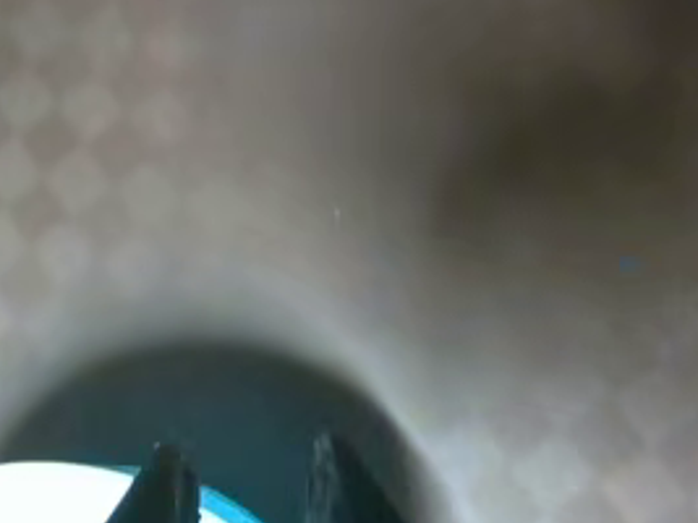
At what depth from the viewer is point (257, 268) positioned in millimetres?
194

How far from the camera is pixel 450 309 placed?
19.1 cm

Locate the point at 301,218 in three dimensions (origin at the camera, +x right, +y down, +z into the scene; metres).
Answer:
(-0.011, -0.010, 0.193)

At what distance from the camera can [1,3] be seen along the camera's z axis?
0.199 m

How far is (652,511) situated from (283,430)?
0.078m

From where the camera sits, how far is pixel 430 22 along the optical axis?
19.2cm

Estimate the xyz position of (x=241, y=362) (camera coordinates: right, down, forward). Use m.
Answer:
(-0.025, 0.023, 0.193)

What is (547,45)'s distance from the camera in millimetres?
190

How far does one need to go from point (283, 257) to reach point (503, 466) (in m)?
0.065

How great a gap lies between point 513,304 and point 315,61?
0.229 feet

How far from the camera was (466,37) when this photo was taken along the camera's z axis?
0.628ft

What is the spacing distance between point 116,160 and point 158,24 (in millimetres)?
34

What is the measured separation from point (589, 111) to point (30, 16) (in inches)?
5.25

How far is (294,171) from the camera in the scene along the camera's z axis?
193 millimetres

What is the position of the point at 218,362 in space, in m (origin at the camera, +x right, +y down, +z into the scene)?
(-0.030, 0.023, 0.194)

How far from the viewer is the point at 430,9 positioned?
0.630ft

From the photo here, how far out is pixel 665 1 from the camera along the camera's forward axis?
0.619 feet

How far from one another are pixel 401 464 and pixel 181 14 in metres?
0.115
